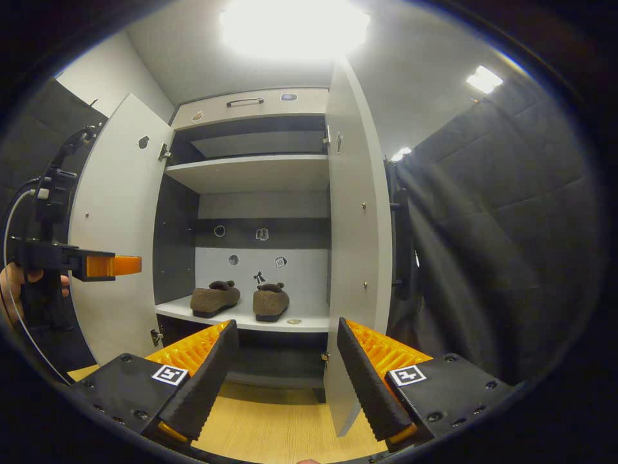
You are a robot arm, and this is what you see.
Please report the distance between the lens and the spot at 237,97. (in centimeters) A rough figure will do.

The camera is separated from the spot at 237,97 by 50cm.

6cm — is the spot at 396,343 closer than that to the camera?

no

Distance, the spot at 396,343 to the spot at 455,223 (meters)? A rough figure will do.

A string stretched from the spot at 396,343 to the spot at 455,223 would measure 1.07m.

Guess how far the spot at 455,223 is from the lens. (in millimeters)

Measured from the camera, the spot at 455,223 is 887mm away.

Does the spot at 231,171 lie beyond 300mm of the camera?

yes

